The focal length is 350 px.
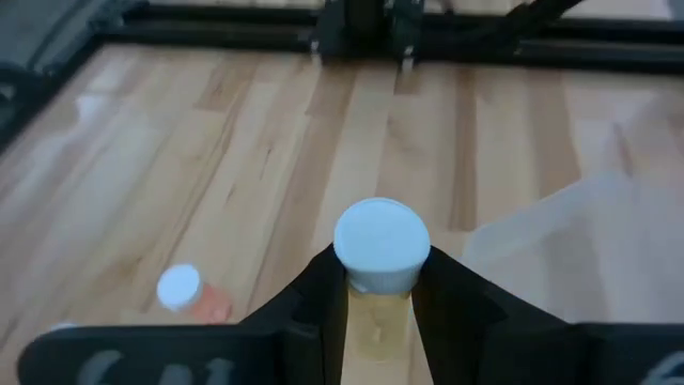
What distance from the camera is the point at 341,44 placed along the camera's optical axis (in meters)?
0.393

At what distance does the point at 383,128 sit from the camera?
1.147 ft

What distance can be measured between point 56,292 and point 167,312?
10.1 cm

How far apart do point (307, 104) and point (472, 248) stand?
22.6 cm

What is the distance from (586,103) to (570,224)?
0.151 m

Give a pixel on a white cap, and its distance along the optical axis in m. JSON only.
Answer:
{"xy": [382, 245], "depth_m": 0.090}

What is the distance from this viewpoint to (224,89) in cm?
40.2

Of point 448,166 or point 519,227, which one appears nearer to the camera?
point 519,227

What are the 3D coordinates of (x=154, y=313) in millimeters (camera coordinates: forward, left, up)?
(263, 146, -90)

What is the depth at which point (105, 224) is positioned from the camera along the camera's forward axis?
311 millimetres

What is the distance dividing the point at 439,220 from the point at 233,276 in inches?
6.84

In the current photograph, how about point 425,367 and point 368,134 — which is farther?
point 368,134

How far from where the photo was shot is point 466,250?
27.2cm

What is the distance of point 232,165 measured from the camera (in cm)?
33.7

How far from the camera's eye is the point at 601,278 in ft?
0.827

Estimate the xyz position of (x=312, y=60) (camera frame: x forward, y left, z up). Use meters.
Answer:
(0.418, 0.039, 0.164)

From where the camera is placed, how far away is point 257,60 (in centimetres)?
42.7

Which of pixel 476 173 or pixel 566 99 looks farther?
pixel 566 99
